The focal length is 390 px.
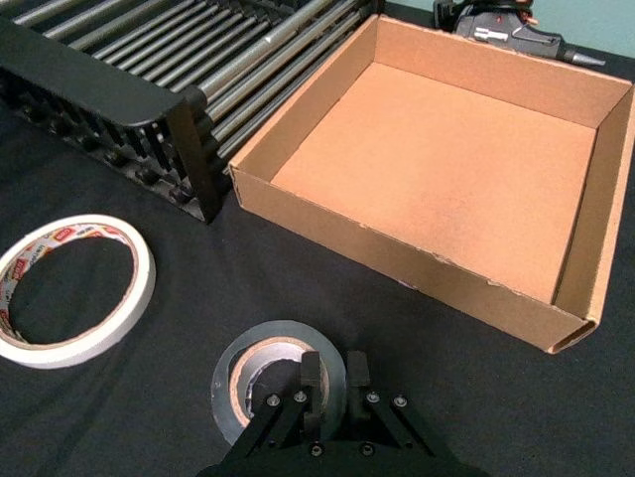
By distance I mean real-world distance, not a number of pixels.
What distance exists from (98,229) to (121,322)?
0.074 meters

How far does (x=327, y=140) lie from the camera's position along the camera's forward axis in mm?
292

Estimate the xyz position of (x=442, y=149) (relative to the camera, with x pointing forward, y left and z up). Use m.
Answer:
(0.286, -0.089, 0.069)

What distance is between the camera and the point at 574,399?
0.187 m

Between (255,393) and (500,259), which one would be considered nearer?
(255,393)

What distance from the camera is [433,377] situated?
0.194m

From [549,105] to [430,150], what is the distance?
10.6cm

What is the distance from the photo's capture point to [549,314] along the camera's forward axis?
0.582ft

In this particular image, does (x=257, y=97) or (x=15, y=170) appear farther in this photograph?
(x=15, y=170)

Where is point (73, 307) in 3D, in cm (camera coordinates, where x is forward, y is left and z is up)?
(22.1, 14.0, -3.6)

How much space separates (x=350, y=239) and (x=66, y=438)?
16.9cm

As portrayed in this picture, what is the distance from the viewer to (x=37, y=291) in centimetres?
22.7

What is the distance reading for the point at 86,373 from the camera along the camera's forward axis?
198 millimetres

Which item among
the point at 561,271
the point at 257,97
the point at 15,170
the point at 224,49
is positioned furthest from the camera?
the point at 224,49

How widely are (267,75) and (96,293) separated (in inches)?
6.56

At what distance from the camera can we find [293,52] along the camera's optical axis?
0.254 meters

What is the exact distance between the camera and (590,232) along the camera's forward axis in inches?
8.41

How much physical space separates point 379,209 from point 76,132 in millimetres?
232

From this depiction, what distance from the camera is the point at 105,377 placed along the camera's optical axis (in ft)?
0.647

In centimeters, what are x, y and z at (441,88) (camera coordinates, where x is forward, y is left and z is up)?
(32.7, -10.2, 13.1)

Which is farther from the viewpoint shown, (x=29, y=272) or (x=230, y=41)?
(x=230, y=41)

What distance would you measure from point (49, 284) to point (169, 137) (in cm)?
11.7

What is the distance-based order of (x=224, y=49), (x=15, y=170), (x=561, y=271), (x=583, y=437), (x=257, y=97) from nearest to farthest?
(x=583, y=437) → (x=561, y=271) → (x=257, y=97) → (x=15, y=170) → (x=224, y=49)
